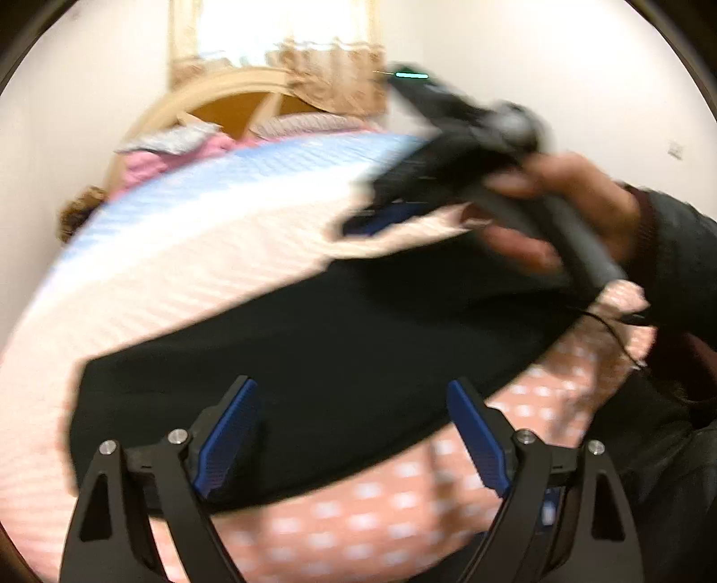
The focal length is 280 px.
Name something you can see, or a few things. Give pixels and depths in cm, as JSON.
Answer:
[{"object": "black pants", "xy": [340, 340], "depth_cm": 18.8}]

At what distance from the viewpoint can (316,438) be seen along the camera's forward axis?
13.8cm

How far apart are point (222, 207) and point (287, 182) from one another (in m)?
0.16

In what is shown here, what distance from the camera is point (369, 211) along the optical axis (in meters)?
0.20

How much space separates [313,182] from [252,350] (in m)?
0.46

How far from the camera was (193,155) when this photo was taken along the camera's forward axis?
3.285ft

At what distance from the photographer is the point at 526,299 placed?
211 millimetres

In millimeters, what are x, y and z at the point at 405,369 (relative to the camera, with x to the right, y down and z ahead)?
(35, 40, 171)

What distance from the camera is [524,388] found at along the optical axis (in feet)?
0.54

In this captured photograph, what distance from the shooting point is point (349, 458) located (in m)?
0.13

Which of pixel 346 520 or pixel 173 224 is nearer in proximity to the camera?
pixel 346 520

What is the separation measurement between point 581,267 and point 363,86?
6.890 feet

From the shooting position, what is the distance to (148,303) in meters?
0.25

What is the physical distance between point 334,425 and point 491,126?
195 mm

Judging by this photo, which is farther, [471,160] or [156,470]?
[471,160]

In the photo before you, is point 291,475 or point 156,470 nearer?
point 156,470

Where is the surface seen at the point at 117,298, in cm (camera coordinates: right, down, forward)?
(-30.2, -1.0, 25.8)

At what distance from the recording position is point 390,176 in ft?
0.50
